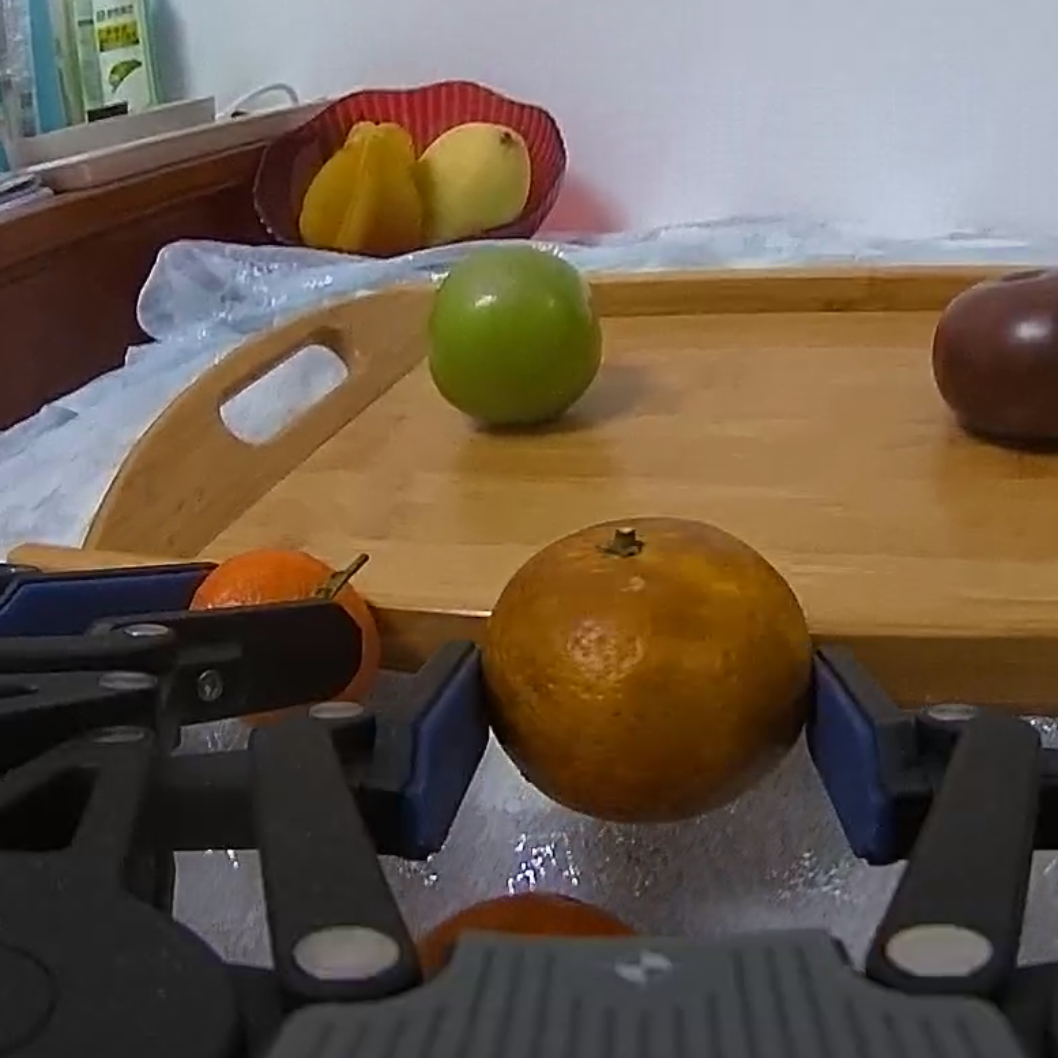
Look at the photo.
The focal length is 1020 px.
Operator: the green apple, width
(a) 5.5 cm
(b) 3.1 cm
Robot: (a)
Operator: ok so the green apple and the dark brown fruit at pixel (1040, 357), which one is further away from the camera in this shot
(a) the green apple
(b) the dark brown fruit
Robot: (a)
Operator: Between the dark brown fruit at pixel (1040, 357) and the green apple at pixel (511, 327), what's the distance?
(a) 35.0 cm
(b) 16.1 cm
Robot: (b)
